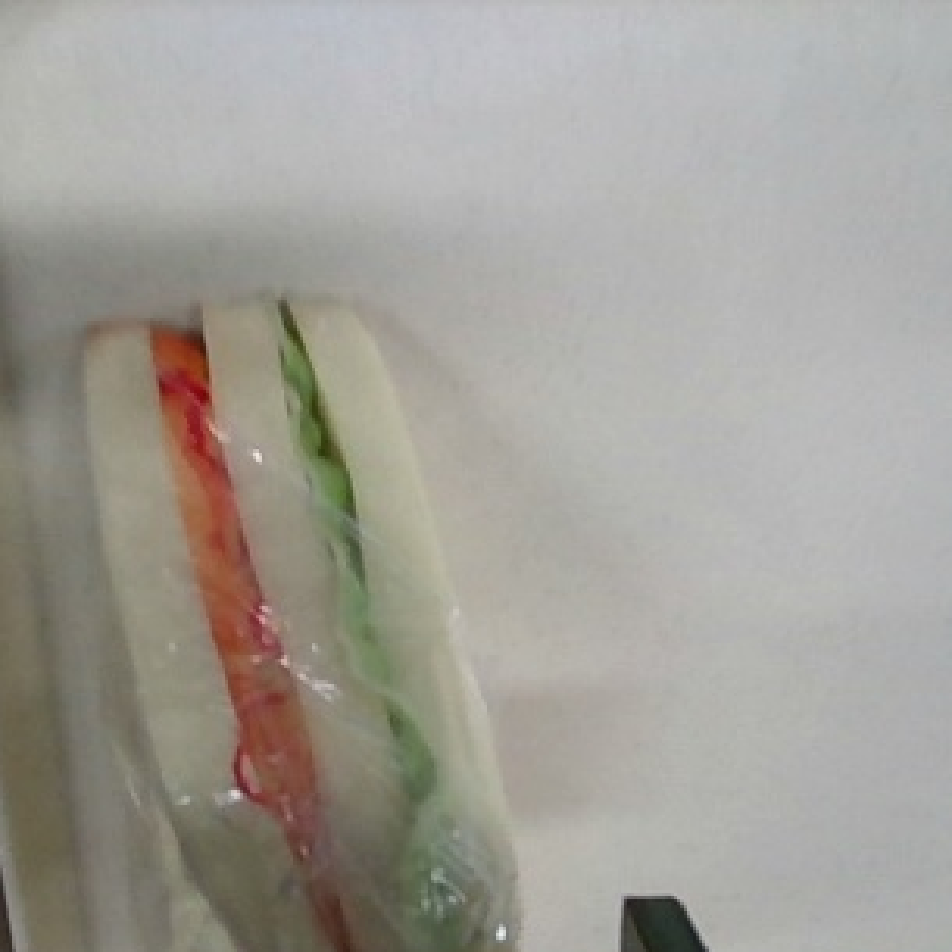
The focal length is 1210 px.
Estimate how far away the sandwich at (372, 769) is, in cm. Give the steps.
True size ≈ 4.6 cm
Edge pixels: (164, 812), (491, 746)
Size in pixels = √((491 − 164)² + (812 − 746)²) = 334 px
Depth = focal length × true size / size in pixels = 1210 × 4.6 / 334 = 16.7 cm
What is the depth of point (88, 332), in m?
0.211
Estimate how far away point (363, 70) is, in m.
0.203
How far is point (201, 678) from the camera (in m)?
0.167
